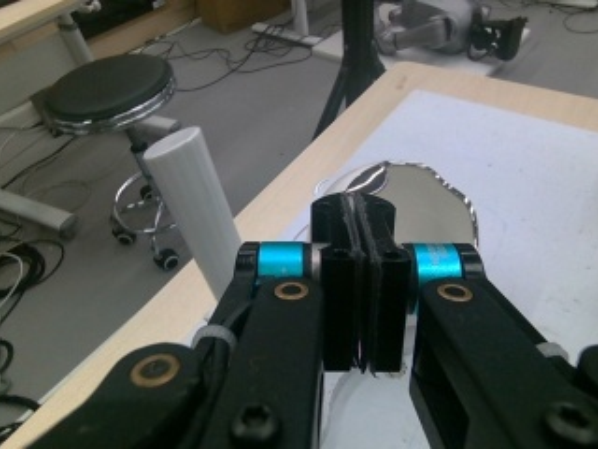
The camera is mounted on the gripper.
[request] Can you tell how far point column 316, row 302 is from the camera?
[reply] roughly 73mm
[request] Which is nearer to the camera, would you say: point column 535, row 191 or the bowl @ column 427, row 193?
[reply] the bowl @ column 427, row 193
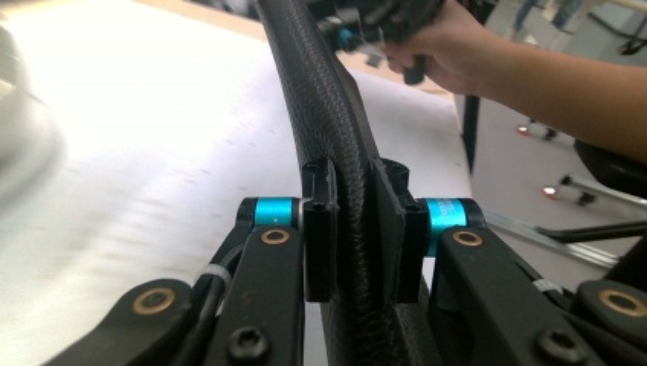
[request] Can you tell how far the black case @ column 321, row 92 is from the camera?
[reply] roughly 135mm
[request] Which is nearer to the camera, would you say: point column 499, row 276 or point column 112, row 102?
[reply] point column 499, row 276
